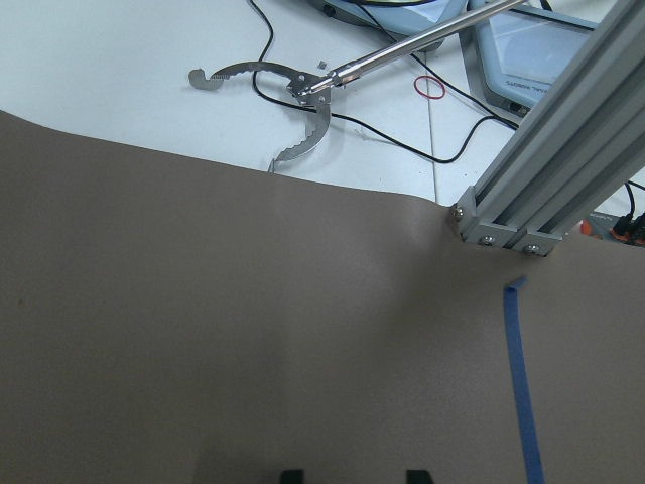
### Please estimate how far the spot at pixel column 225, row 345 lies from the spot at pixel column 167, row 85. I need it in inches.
13.5

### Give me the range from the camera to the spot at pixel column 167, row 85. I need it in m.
0.487

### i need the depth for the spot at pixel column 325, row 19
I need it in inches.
24.4

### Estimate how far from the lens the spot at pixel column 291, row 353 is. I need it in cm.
25.4

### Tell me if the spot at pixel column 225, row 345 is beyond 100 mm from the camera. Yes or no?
yes

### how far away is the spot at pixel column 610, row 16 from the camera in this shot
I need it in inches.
8.3

